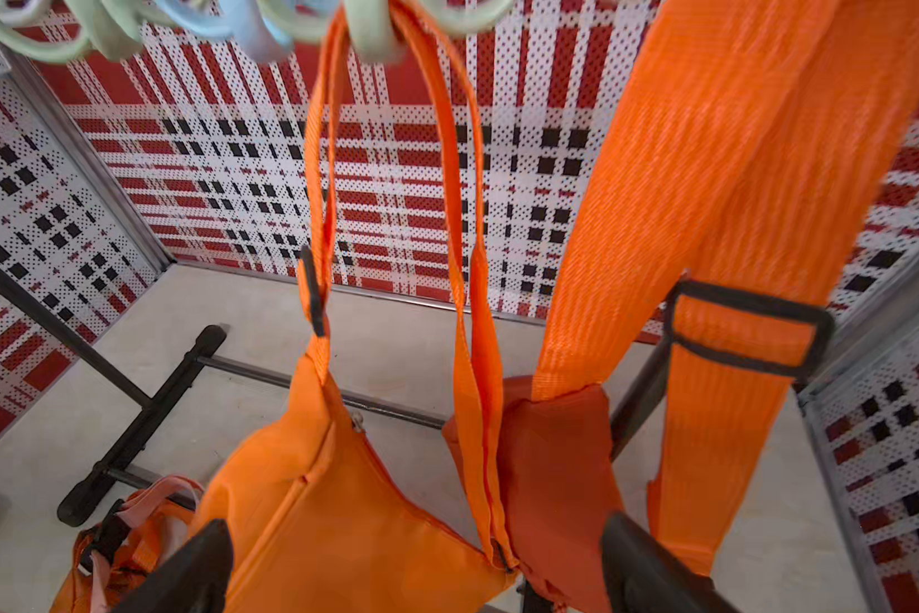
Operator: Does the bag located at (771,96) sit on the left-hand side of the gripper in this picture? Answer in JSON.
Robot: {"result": false}
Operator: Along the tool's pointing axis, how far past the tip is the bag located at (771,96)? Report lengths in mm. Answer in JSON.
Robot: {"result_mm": 46}
